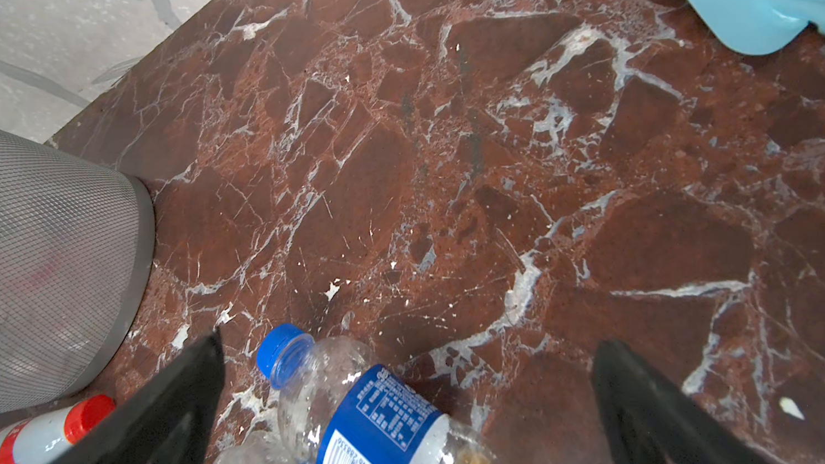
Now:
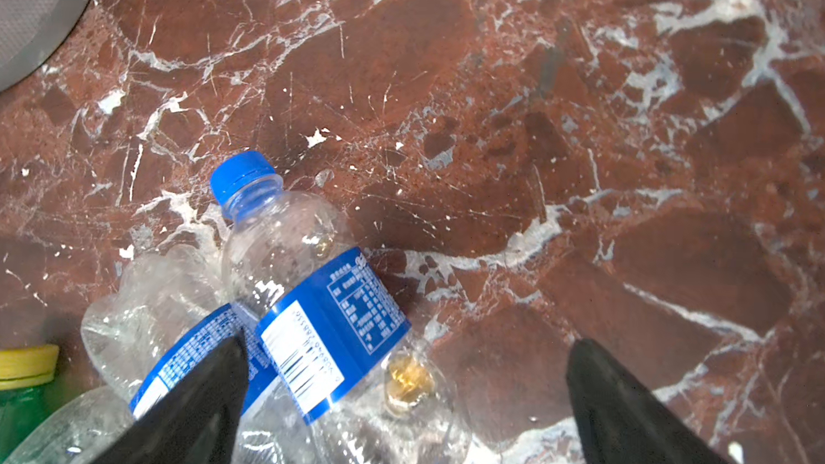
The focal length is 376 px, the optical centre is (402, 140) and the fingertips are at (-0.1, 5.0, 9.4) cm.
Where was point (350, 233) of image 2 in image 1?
[380, 358]
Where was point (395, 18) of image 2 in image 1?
[357, 170]
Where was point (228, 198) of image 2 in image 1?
[271, 370]
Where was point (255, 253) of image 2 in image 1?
[313, 413]
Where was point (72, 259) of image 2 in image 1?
out of view
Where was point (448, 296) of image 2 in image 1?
[477, 376]
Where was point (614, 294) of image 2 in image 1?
[607, 306]
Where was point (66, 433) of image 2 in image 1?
out of view
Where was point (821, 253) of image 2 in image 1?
[749, 185]
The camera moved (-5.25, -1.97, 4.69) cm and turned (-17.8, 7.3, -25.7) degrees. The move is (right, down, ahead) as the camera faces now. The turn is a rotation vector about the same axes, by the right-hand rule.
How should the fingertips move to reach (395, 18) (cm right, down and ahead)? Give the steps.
Match in image 1: (357, 170)
Lens distortion: small
Corrected for the turn = (357, 170) rotated by (17.8, -7.3, 25.7) degrees = (324, 19)
Parallax in x = 324 − 395 = -71 px
Pixels from centre = 324 − 402 = -78 px
Depth = (focal length × move right − pixels from centre × move ahead) ÷ parallax = (376 × (-5.25) − (-78) × 4.69) ÷ (-71) = (-1974 − (-365.82)) ÷ (-71) = -1608.18 ÷ (-71) = 22.7 cm
Right of the camera ≈ -0.5 cm
Down from the camera ≈ -7.0 cm
Offset = (right, down, depth) − fingertips = (-0.5, -7.0, 22.7) − (-0.1, 5.0, 9.4) = (-0.4, -12.0, 13.3) cm
Between the fingers? no
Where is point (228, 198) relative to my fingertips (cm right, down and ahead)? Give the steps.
Match in image 1: (271, 370)
Lens distortion: small, but non-square pixels can throw off triangulation
Depth ≈ 17.9 cm
Right of the camera ≈ -8.3 cm
Down from the camera ≈ 2.6 cm
Offset = (right, down, depth) − fingertips = (-8.3, 2.6, 17.9) − (-0.1, 5.0, 9.4) = (-8.2, -2.4, 8.5) cm
Between the fingers? no
